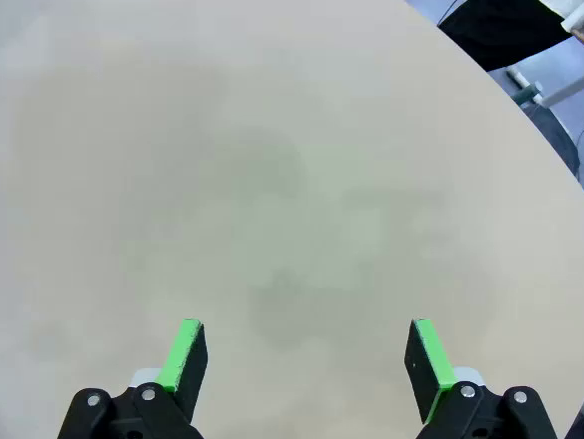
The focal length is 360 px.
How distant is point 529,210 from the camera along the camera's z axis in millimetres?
310

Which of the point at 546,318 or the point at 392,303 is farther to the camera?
the point at 546,318

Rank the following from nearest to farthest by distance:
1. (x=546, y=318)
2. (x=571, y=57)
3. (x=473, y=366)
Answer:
1. (x=473, y=366)
2. (x=546, y=318)
3. (x=571, y=57)

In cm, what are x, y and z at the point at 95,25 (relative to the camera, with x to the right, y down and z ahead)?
(-18.0, -17.9, 26.4)

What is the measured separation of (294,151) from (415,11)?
21.8 cm

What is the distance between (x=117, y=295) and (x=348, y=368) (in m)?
0.181

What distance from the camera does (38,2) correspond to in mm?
257

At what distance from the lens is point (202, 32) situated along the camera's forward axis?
0.278 m

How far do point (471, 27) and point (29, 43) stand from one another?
0.912 meters

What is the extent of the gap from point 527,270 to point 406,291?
142mm

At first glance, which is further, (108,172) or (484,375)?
(484,375)

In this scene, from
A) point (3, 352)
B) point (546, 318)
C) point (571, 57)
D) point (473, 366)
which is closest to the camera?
point (3, 352)

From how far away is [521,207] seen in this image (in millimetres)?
308

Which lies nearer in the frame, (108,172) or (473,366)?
(108,172)

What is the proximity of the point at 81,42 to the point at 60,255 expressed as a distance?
0.619 feet

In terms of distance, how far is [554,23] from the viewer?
575 millimetres

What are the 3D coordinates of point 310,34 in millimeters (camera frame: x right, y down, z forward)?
(17, -166, 295)

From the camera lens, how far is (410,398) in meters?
0.261

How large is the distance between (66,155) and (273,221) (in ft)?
0.572

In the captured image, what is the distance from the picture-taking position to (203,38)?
278 mm

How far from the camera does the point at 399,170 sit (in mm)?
289

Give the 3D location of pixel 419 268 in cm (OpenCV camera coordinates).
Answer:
(10.3, 3.9, 27.9)

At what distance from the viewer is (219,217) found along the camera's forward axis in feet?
0.848
